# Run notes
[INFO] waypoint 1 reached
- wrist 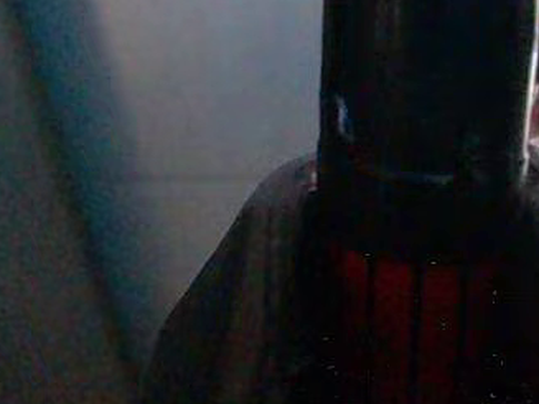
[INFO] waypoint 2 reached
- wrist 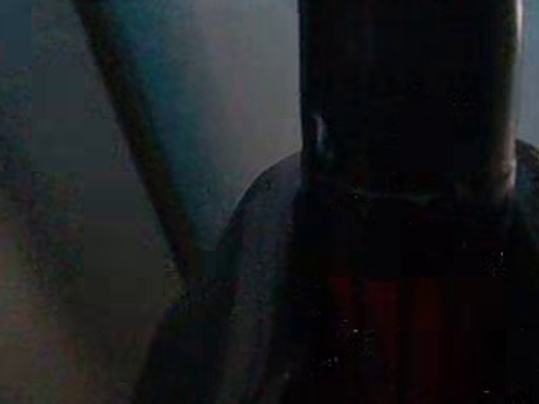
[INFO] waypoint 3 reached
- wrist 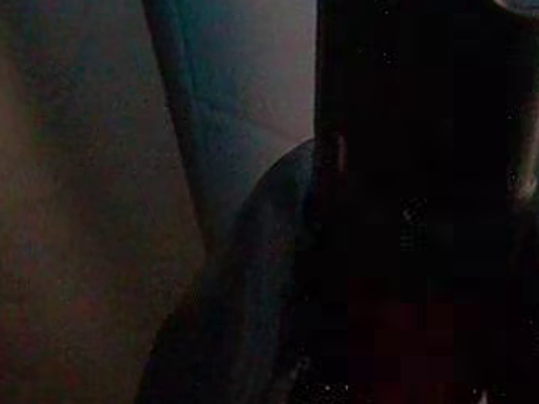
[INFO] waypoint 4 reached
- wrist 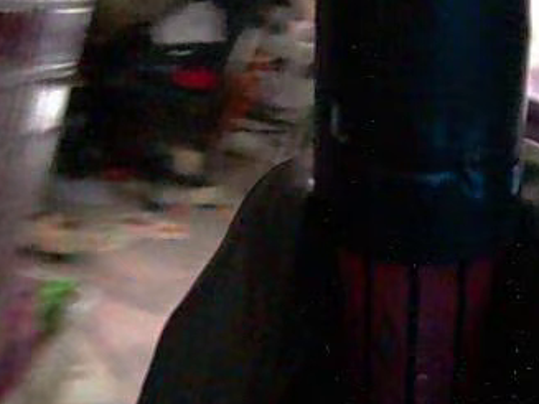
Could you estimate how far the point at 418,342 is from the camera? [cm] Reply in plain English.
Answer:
The point at 418,342 appears at a camera distance of 7 cm.
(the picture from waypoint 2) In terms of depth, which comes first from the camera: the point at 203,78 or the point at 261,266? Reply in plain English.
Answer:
Of the point at 203,78 and the point at 261,266, the one in front from the camera's view is the point at 261,266.
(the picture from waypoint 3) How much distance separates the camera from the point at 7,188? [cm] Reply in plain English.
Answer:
Measured from the camera, the point at 7,188 is 38 cm away.
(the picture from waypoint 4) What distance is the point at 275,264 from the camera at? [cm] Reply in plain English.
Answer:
The range from the camera to the point at 275,264 is 7 cm.
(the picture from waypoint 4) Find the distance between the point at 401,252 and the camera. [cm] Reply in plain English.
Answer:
Measured from the camera, the point at 401,252 is 7 cm away.
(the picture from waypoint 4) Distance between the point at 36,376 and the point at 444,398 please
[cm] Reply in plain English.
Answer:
The distance separating the point at 36,376 and the point at 444,398 is roughly 95 cm.
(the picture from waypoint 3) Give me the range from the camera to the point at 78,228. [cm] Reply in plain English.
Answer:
From the lens, the point at 78,228 is about 43 cm away.
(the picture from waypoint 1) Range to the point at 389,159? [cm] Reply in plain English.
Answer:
From where the picture was taken, the point at 389,159 is about 7 cm away.
